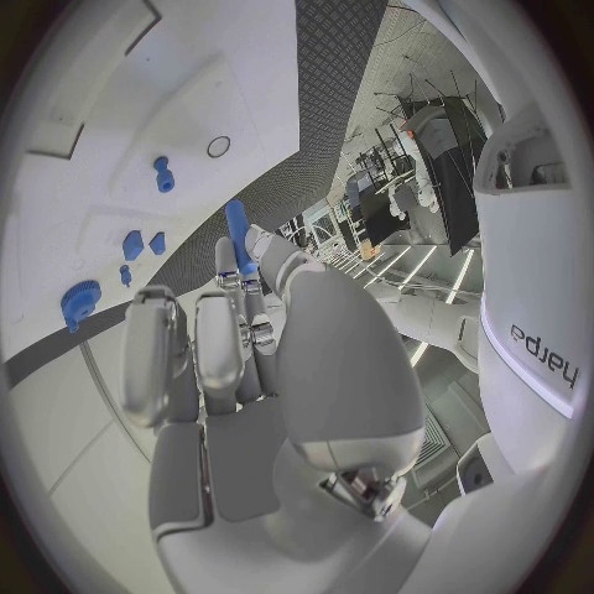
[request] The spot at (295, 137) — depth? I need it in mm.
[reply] About 177 millimetres.
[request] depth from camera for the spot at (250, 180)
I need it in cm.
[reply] About 21 centimetres.
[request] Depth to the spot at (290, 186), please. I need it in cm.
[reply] About 31 centimetres.
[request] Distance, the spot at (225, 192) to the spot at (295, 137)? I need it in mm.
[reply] About 108 millimetres.
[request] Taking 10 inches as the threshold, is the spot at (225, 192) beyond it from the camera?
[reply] No.
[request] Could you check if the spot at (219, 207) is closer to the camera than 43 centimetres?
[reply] Yes.
